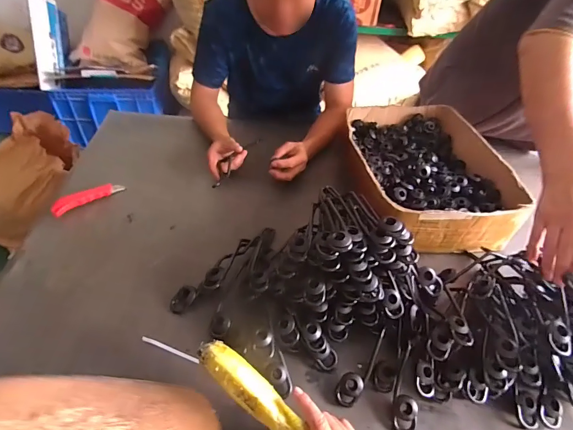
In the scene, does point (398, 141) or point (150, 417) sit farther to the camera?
point (398, 141)

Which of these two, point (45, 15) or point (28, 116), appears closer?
point (28, 116)

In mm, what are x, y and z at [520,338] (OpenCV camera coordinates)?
(357, 188, 521)

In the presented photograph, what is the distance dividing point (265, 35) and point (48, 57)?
1.532m

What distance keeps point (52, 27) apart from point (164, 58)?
606 millimetres

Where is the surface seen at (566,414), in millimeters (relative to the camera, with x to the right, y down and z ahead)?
(424, 303, 518)

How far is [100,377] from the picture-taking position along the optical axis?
471 millimetres

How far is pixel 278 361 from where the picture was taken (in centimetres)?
52.3

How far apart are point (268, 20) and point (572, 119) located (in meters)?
0.646

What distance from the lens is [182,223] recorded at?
745 millimetres

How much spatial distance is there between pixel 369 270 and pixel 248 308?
20.9 centimetres

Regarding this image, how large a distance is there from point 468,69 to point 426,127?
0.648 feet

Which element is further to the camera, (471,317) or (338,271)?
(471,317)

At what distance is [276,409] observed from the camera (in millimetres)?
440

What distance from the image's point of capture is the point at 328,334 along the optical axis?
567 millimetres

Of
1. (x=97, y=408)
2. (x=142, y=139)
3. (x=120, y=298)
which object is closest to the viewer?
(x=97, y=408)

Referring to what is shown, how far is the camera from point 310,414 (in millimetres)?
427

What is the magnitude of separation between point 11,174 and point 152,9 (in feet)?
4.220

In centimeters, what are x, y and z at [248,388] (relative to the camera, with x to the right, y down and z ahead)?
(-4.9, 22.4, 44.2)

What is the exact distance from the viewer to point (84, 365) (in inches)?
20.27

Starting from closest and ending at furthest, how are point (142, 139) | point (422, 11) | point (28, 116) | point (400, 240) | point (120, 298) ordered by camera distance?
point (400, 240) < point (120, 298) < point (142, 139) < point (28, 116) < point (422, 11)

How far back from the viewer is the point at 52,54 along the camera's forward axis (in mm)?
1844

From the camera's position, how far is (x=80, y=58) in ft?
6.753
